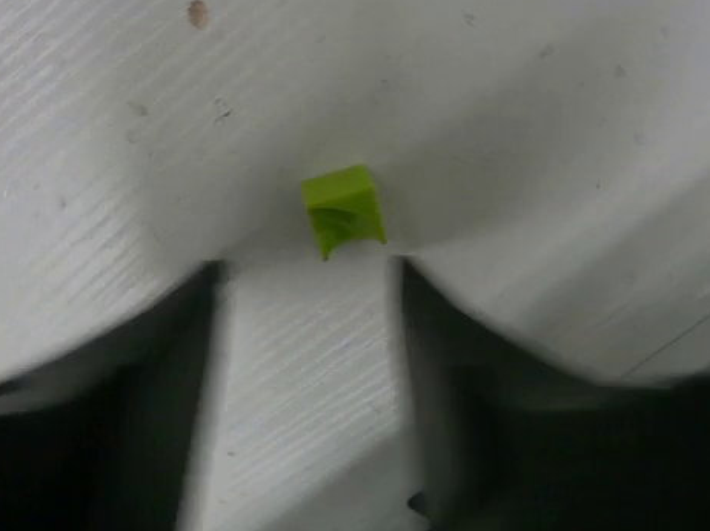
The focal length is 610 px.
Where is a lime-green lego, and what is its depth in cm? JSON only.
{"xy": [341, 198], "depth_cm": 14.0}
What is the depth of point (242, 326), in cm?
16.1
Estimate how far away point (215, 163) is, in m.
0.140
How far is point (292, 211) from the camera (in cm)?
14.8
